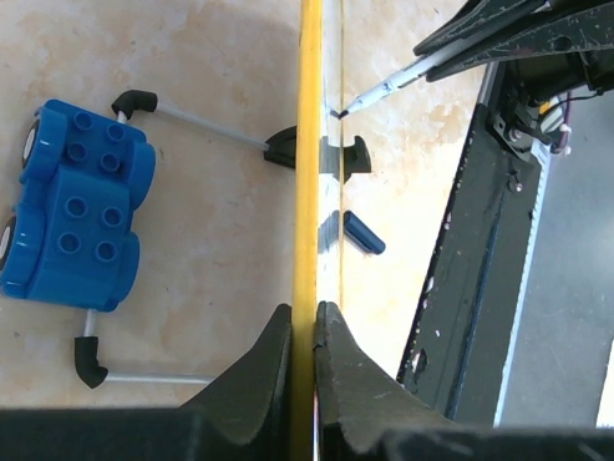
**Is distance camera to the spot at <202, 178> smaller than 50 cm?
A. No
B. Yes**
B.

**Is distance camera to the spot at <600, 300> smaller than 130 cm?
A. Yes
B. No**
A.

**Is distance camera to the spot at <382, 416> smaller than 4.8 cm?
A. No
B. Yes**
A.

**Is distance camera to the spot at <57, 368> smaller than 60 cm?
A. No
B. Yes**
B.

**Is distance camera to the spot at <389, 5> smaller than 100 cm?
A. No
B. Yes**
B.

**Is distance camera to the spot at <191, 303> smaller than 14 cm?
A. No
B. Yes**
A.

